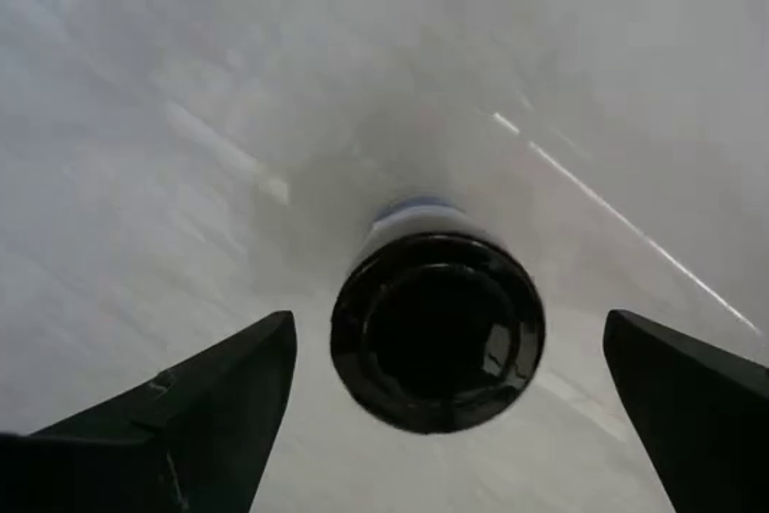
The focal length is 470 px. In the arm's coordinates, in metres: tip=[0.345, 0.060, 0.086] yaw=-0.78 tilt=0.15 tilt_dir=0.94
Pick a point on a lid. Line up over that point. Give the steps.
Lid: pixel (437, 331)
Where the gripper would land: (460, 338)
Error right in the picture ≈ -0.006 m
Error up in the picture ≈ 0.007 m
Picture right, in the arm's axes = (cos(yaw), sin(yaw)) = (cos(-0.78), sin(-0.78)) = (0.711, -0.703)
Picture up, in the arm's axes = (-sin(yaw), cos(yaw)) = (0.703, 0.711)
Move = error right × picture right + error up × picture up = -0.006 × (0.711, -0.703) + 0.007 × (0.703, 0.711) = (0.001, 0.009) m
Goal = tip + move = (0.345, 0.060) + (0.001, 0.009) = (0.346, 0.069) m
Length of the move = √(0.001² + 0.009²) = 0.009 m
Lined up to begin with (within 0.02 m)? 0.009 < 0.02, so yes
